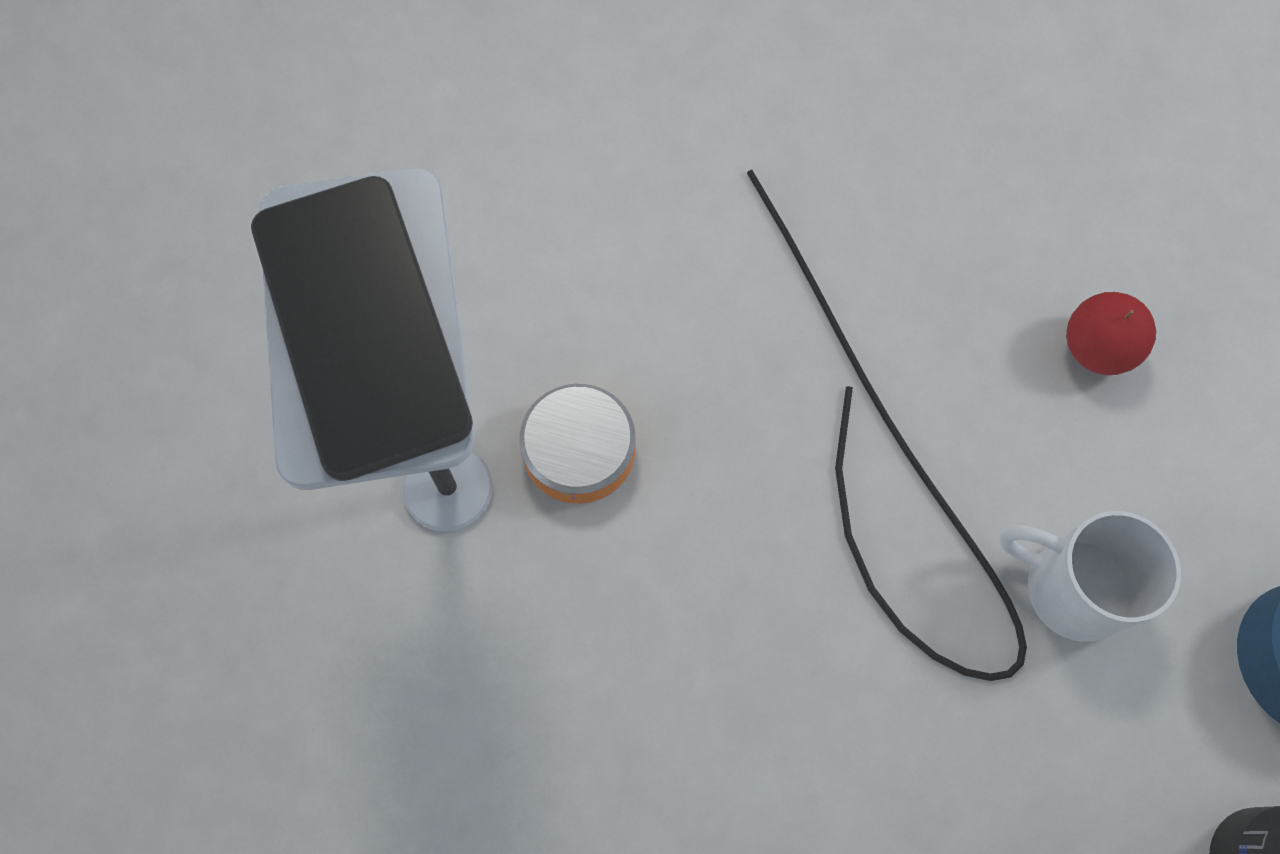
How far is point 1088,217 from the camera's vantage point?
0.95 meters

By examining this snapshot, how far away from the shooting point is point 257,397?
887mm

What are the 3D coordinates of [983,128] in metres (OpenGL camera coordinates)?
(0.289, 0.251, -0.975)

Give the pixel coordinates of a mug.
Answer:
(1103, 568)

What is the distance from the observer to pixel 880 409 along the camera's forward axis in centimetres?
88.4

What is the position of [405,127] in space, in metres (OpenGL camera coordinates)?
(-0.196, 0.250, -0.969)

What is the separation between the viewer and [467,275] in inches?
36.37

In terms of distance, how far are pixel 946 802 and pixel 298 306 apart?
541mm

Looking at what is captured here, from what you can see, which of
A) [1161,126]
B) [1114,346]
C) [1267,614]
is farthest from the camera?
[1161,126]

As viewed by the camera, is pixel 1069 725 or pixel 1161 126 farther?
pixel 1161 126

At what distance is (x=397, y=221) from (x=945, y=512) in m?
0.47

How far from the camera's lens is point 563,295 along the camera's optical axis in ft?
3.02

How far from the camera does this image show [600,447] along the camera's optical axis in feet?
2.75

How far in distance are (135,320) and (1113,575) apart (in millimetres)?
767

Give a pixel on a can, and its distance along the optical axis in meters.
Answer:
(578, 443), 0.841 meters

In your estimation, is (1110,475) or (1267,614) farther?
(1110,475)

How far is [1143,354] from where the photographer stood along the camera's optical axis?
2.822 ft

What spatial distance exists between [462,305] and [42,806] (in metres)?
0.46

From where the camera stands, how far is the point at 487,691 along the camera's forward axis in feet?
2.67
